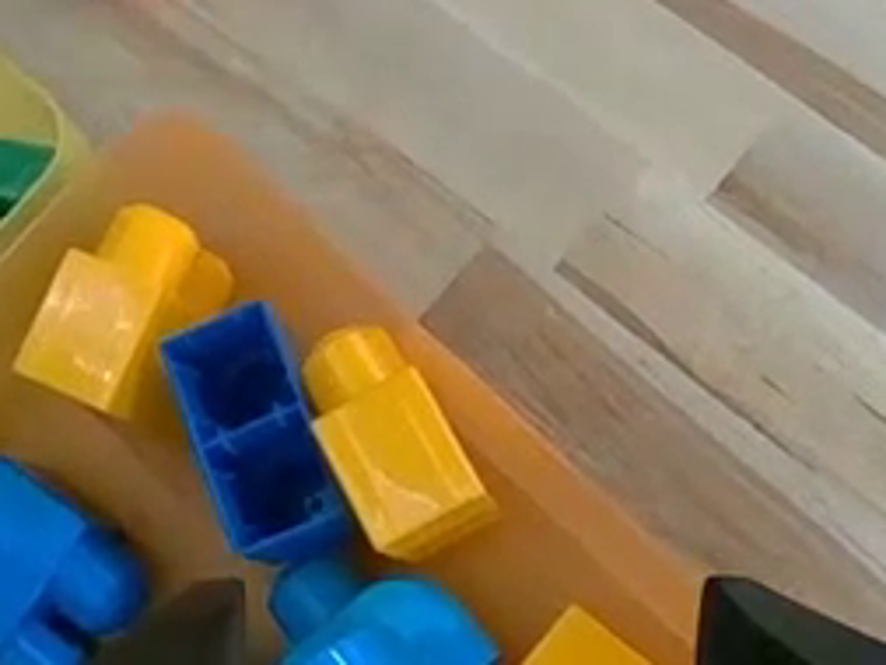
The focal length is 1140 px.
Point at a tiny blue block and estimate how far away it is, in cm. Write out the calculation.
Location: (281, 512)
Edges: (212, 320), (299, 557)
Size in pixels = √((299 − 212)² + (557 − 320)²) = 252 px
Physical size ≈ 6.8 cm
Depth = focal length × physical size / size in pixels = 1140 × 6.8 / 252 = 30.8 cm
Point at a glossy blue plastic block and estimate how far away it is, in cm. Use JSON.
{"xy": [393, 649], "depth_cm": 30.0}
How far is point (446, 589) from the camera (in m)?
0.318
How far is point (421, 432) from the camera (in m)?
0.291
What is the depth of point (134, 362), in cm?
31.2
